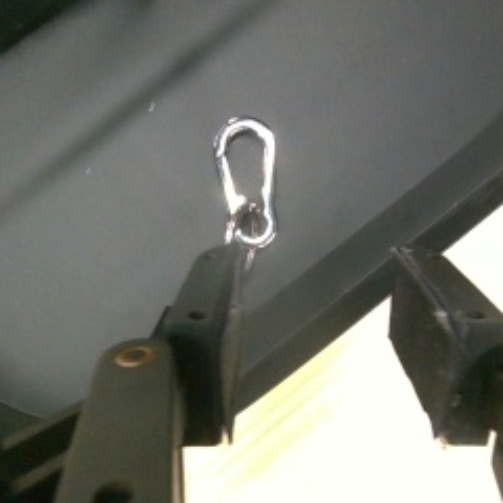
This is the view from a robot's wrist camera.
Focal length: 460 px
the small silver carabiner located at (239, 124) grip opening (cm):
1.9
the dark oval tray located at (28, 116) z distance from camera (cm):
16.2
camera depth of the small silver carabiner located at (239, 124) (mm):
171
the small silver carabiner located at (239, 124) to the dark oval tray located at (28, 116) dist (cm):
7.6
